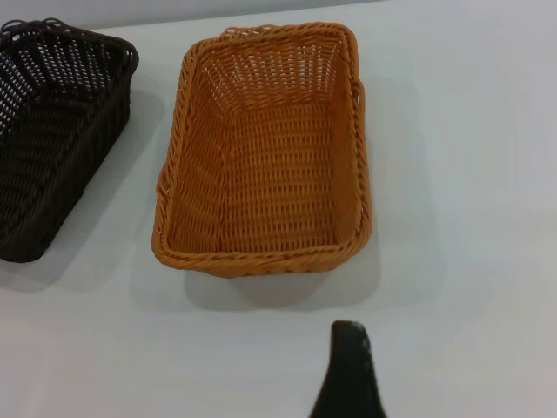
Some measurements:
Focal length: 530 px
What's the distance to the point at (467, 114) from the camera position?
61.0 cm

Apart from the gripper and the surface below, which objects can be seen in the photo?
Two woven baskets, one brown and one black

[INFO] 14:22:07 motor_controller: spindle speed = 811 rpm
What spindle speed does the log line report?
The log line reports a spindle speed of 811 rpm.

How far away from the viewer does the point at (473, 347) sit?
47.8 cm

Is the distance from the camera to the point at (234, 114) greater than the distance to the point at (351, 96)?
yes

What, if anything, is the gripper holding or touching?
Nothing

Report the depth value at the black basket at (52, 131).
68.8 cm

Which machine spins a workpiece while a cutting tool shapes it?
A lathe

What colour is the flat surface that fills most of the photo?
The surface is white.

